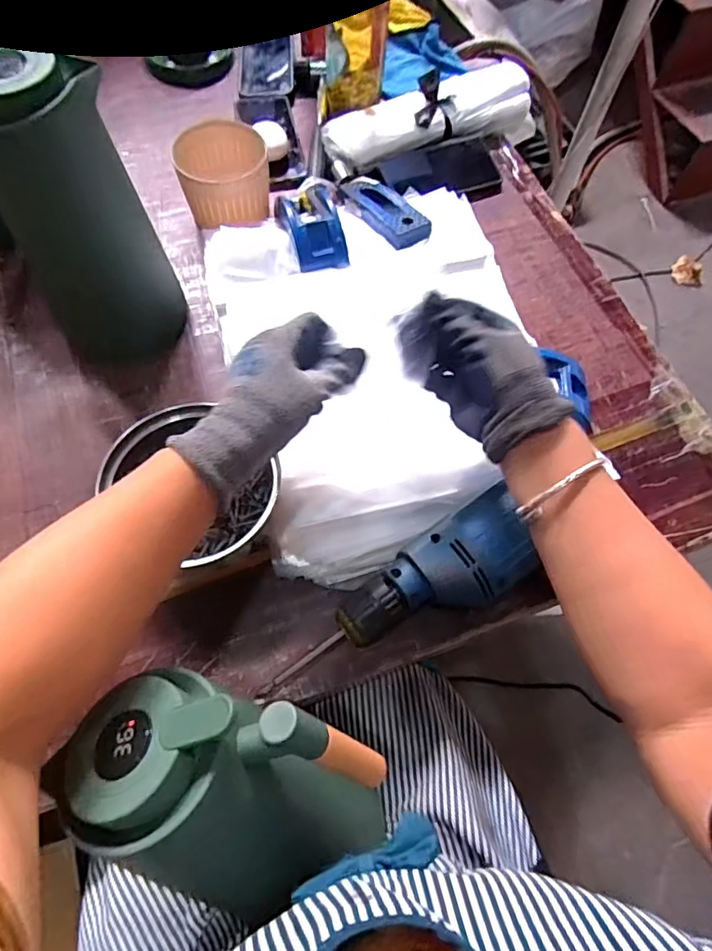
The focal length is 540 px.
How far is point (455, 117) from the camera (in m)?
0.72
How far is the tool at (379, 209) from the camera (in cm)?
66.7
